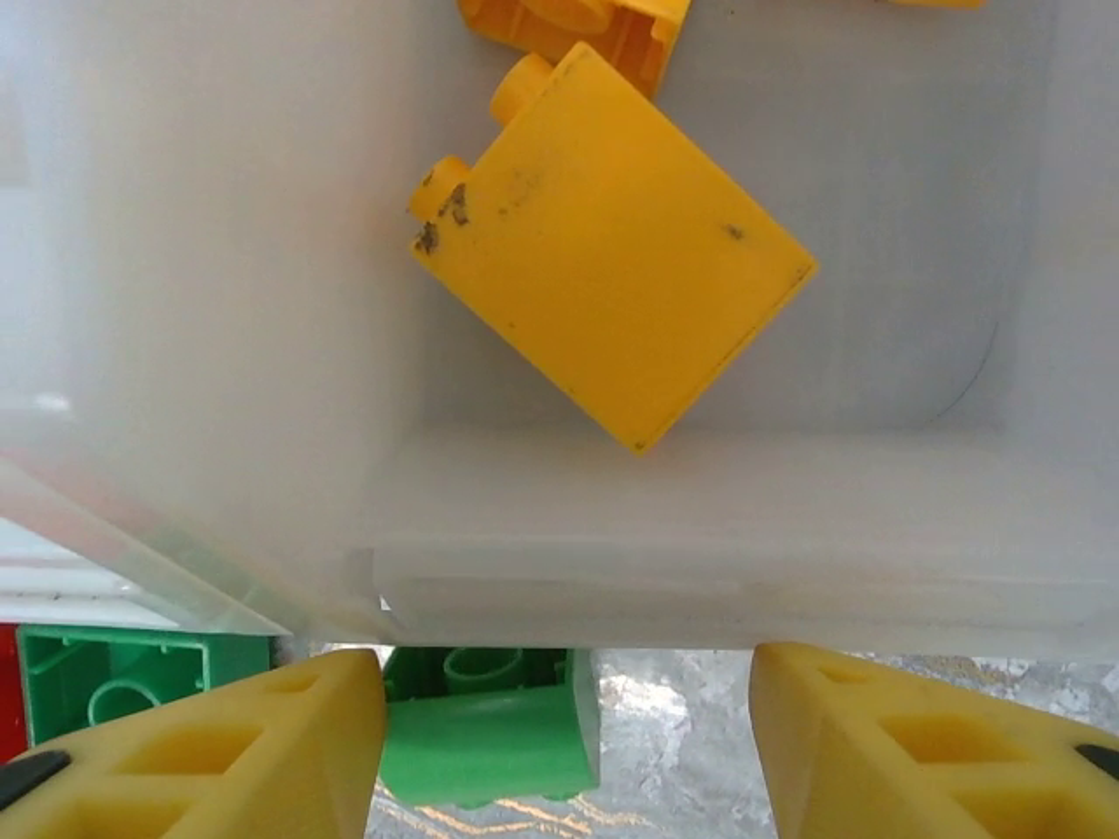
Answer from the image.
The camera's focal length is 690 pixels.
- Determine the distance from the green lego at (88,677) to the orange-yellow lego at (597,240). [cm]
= 10.8
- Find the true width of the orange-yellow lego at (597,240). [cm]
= 3.8
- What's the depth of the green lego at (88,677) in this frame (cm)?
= 11.1
